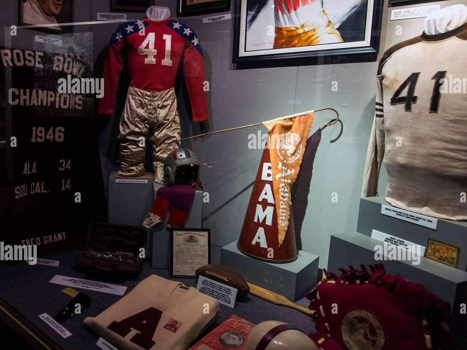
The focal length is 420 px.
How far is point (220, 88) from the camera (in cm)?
220.0
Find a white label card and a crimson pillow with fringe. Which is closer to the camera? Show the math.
White label card: at (88, 285), depth ≈ 170.6 cm
Crimson pillow with fringe: at (384, 334), depth ≈ 124.0 cm
Depths: 124.0 < 170.6
Closer: crimson pillow with fringe
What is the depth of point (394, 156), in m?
1.479
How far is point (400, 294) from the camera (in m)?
1.237
